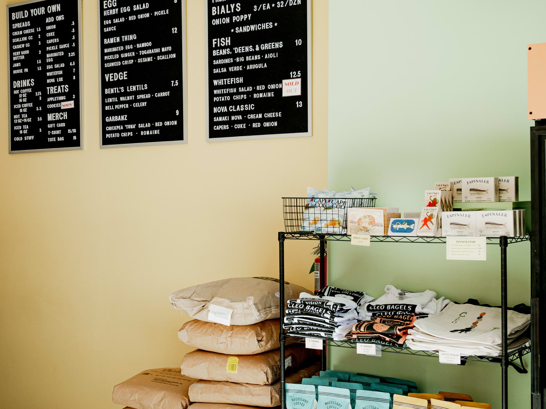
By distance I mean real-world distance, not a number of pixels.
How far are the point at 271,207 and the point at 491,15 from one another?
1510 millimetres

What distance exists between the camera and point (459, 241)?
115 inches

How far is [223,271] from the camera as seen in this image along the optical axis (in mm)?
4292

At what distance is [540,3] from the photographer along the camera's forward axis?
325cm

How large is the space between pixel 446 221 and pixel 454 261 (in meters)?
0.54

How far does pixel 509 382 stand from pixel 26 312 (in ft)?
10.7

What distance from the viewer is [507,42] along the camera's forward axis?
10.8ft

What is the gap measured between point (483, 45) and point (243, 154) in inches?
57.2

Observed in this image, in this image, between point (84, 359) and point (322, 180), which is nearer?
point (322, 180)

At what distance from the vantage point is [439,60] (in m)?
3.46

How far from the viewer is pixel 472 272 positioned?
11.2ft

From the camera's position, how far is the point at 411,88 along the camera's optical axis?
3523 millimetres

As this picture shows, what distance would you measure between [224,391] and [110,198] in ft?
5.64

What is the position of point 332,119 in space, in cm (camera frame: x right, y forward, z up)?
(29, 371, 42)

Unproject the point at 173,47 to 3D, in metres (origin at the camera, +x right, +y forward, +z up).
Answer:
(-0.61, 4.44, 0.96)

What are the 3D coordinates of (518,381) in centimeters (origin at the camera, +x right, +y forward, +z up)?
(105, 329, -77)

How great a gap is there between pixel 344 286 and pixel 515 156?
0.99 meters

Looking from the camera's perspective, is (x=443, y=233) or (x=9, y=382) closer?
(x=443, y=233)

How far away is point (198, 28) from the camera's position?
4358 millimetres

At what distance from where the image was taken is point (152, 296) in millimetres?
4538

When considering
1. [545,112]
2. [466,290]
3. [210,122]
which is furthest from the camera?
[210,122]

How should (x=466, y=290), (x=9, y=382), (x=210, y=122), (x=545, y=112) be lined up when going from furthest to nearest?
1. (x=9, y=382)
2. (x=210, y=122)
3. (x=466, y=290)
4. (x=545, y=112)

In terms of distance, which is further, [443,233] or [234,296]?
[234,296]
